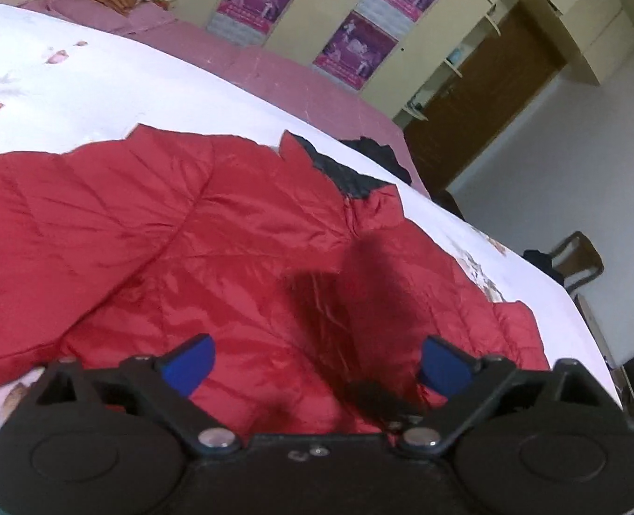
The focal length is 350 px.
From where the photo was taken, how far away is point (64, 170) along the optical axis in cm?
19.4

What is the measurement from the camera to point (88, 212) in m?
0.184

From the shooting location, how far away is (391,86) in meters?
2.225

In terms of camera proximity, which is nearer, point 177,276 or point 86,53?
point 177,276

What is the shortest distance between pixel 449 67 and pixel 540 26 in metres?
1.053

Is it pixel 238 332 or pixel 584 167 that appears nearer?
pixel 238 332

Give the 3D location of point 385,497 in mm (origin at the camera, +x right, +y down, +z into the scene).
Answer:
(11, 40, 47)

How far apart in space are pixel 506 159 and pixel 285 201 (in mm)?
3313

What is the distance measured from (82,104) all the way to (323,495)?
36.4 centimetres

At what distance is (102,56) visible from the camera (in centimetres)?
31.5

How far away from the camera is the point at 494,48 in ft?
7.562

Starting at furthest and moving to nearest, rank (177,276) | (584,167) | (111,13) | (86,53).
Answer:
(584,167) → (111,13) → (86,53) → (177,276)

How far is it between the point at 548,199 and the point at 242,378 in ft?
9.708

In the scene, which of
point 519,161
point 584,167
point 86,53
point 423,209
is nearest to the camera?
point 86,53

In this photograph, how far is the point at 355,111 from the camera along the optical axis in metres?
1.625

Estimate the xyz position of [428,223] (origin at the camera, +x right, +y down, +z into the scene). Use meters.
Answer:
(0.182, -0.055, 0.546)

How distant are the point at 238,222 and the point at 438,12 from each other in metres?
2.385

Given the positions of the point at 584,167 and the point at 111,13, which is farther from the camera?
the point at 584,167

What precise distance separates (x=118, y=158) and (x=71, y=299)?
127 millimetres

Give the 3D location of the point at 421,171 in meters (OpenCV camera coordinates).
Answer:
(1.029, -0.853, 3.253)

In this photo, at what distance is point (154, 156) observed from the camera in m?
0.243

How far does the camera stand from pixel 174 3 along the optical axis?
1.690 meters

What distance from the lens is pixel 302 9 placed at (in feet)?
5.962
